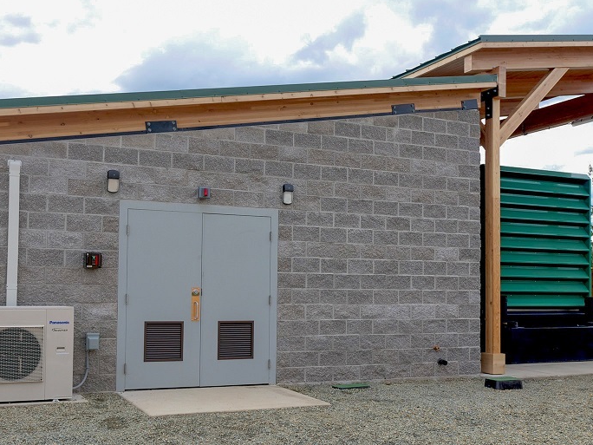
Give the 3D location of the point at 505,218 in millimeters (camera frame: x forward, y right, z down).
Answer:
(10230, 3160, -63)

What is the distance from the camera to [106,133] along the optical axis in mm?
7289

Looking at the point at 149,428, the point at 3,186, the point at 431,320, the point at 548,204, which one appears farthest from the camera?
the point at 548,204

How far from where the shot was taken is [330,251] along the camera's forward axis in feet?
27.2

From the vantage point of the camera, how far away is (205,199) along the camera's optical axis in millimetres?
7665

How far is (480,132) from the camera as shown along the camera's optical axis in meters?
10.5

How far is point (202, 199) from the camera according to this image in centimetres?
767

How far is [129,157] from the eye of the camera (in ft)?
24.2

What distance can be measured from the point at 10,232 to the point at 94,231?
31.8 inches

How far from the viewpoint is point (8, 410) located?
6102 mm

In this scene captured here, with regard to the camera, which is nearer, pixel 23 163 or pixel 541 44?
pixel 23 163

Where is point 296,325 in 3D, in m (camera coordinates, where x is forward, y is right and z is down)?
(8.02, 0.01, 1.23)

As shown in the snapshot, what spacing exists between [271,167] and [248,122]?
1.93 feet

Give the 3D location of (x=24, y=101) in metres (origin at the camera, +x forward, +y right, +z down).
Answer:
(6.86, -2.70, -1.20)

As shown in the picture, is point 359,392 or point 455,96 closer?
point 359,392

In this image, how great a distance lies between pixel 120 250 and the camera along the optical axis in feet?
23.8

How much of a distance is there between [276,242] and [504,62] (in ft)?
13.7

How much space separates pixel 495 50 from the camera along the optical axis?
369 inches

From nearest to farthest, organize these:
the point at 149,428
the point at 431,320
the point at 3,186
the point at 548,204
1. the point at 149,428
2. the point at 3,186
3. the point at 431,320
4. the point at 548,204

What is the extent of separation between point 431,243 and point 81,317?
4.47m

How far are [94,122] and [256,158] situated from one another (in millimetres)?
1838

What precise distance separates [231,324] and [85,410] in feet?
6.71

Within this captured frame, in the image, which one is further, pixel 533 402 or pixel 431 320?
pixel 431 320
